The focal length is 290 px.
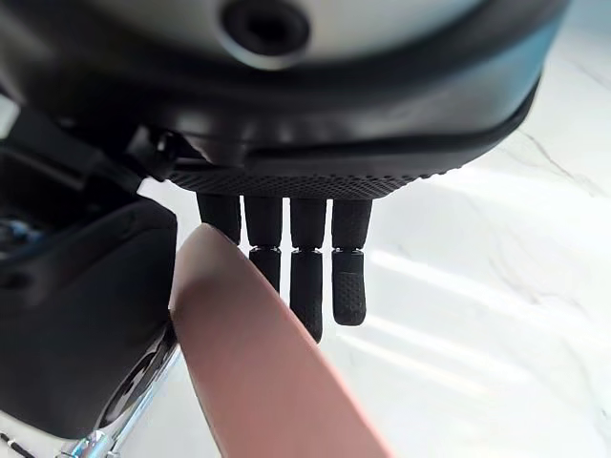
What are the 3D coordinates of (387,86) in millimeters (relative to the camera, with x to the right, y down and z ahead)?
(14, -26, 48)

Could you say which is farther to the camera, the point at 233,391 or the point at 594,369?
the point at 594,369

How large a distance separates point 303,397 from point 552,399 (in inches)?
20.92

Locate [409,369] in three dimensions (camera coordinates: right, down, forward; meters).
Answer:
(0.160, 0.199, 0.440)

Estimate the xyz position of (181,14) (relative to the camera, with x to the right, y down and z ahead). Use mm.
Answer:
(-17, -31, 39)

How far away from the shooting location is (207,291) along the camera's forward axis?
0.092m

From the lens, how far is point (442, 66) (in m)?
0.045

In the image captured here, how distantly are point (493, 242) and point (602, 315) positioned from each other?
0.183 m

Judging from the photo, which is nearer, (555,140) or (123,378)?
(123,378)

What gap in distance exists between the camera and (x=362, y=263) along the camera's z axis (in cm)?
12.9

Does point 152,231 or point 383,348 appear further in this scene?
point 383,348

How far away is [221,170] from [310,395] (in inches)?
2.36

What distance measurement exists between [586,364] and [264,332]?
1.820 ft

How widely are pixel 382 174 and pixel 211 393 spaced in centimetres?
6.9

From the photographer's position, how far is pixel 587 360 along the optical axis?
1.339ft

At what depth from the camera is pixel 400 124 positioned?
56mm

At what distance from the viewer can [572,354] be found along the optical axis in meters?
0.411

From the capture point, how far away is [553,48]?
450 millimetres

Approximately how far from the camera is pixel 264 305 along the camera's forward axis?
0.083 meters

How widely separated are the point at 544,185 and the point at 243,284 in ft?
1.711

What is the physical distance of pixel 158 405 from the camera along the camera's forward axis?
47.5 centimetres
